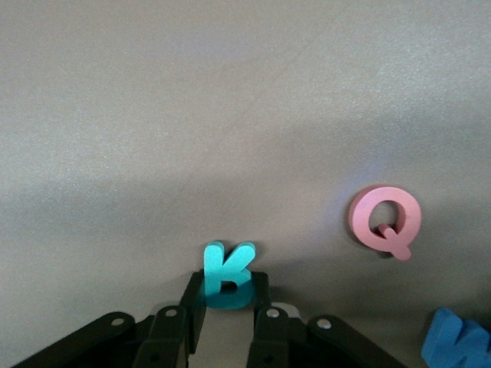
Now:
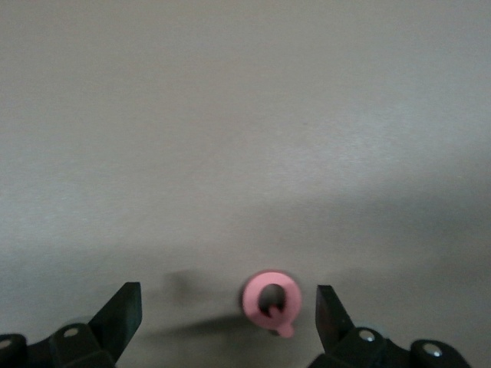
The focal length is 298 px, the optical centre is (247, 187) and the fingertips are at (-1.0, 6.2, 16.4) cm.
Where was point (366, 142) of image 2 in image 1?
out of view
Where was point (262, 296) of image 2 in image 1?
[373, 215]
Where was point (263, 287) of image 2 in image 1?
[376, 204]
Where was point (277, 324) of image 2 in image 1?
[392, 245]
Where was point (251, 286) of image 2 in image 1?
[361, 203]
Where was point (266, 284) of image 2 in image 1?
[380, 200]
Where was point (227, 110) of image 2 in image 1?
out of view
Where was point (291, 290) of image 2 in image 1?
[410, 207]
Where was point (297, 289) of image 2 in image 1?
[417, 206]
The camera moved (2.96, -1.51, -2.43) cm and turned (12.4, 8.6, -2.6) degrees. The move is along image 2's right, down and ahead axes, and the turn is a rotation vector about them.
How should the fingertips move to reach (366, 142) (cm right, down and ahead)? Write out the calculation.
Match in image 1: out of view, so can't triangulate
Estimated depth ≈ 18.7 cm
Right of the camera = (x - centre x) * depth / focal length = (366 - 247) * 18.7 / 298 = 7.5 cm
Down from the camera = (y - centre y) * depth / focal length = (142 - 187) * 18.7 / 298 = -2.8 cm
Offset = (right, down, depth) - fingertips = (7.5, -2.8, 18.7) - (-1.0, 6.2, 16.4) = (8.5, -9.0, 2.3) cm
Is that point where the fingertips would close? no
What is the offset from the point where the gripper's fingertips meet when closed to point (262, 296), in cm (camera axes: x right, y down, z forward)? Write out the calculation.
Match in image 1: (373, 215)
Lens distortion: small
With the camera's turn undone = (373, 215) rotated by (-12.4, -8.6, 2.6) degrees = (325, 284)
Disparity in x = 325 - 262 = 63 px
Pixels from centre = 325 - 247 = 78 px
Depth = (focal length * move right - pixels from centre * move ahead) / disparity = (298 * 2.96 - 78 * (-2.43)) / 63 = (882.08 - (-189.54)) / 63 = 1071.62 / 63 = 17.0 cm
Right of the camera = (x - centre x) * depth / focal length = (262 - 247) * 17.0 / 298 = 0.9 cm
Down from the camera = (y - centre y) * depth / focal length = (296 - 187) * 17.0 / 298 = 6.2 cm
Offset = (right, down, depth) - fingertips = (0.9, 6.2, 17.0) - (-1.0, 6.2, 16.4) = (1.9, 0.0, 0.6) cm
Is that point where the fingertips would close? maybe
